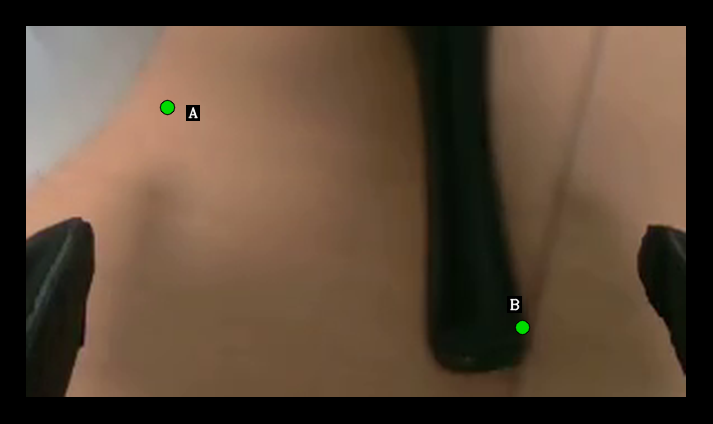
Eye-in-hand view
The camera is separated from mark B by 18cm.
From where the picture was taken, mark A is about 21cm away.
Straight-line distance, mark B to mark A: 12cm.
